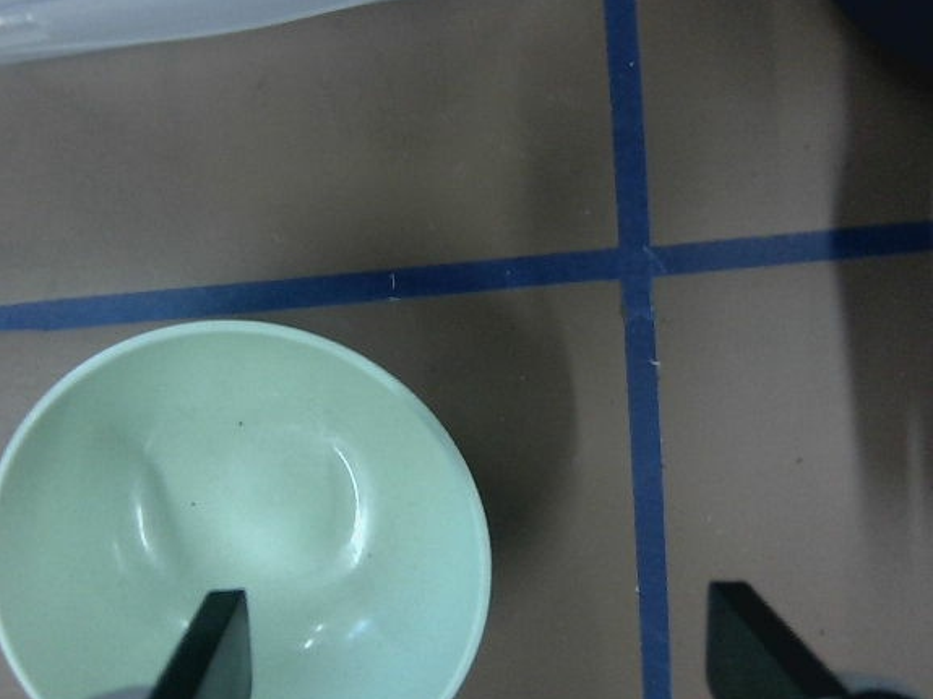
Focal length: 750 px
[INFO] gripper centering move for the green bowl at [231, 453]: left: 73 mm, then up: 8 mm
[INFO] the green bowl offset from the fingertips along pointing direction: 89 mm
